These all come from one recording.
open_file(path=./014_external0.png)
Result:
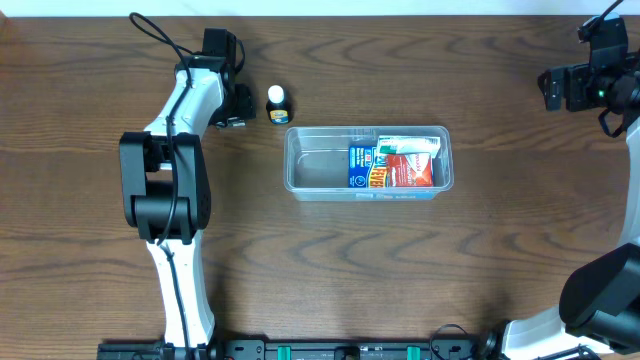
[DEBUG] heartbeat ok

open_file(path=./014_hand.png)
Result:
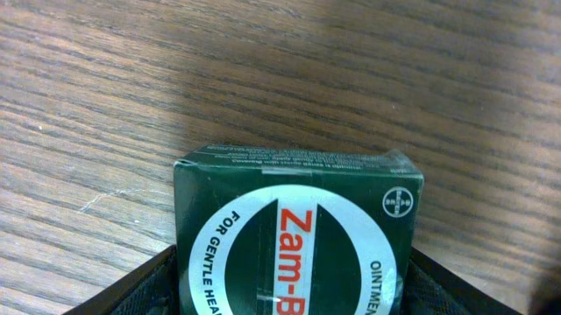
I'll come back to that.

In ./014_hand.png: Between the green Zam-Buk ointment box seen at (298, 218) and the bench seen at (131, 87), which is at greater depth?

bench

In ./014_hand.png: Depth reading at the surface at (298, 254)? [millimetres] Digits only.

71

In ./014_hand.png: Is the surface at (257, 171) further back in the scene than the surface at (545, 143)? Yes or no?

No

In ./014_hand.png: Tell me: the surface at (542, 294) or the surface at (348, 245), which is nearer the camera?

surface at (348, 245)

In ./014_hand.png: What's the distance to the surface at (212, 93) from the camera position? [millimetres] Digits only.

95

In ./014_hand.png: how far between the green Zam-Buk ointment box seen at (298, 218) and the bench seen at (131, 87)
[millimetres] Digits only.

73

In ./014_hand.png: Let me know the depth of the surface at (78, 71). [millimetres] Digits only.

97

